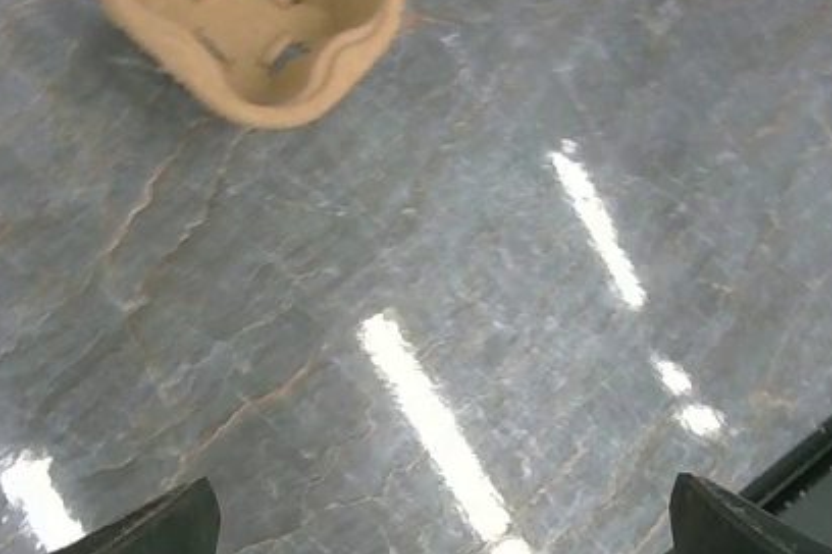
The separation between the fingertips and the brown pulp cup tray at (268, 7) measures 11.1in.
